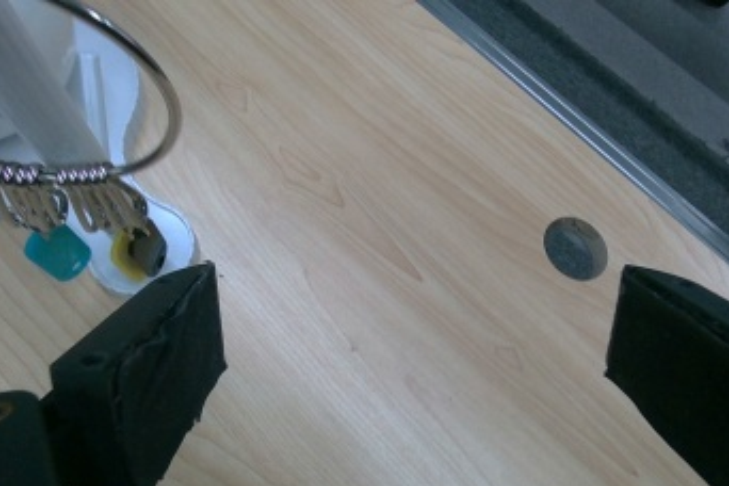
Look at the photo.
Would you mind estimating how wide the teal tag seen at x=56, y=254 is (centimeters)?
~3 cm.
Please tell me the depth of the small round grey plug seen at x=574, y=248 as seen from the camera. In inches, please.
~13 in.
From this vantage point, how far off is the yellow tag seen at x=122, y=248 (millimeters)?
~235 mm.
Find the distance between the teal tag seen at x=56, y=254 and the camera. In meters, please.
~0.20 m.
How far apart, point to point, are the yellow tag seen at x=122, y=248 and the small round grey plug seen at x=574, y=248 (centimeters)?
~29 cm.
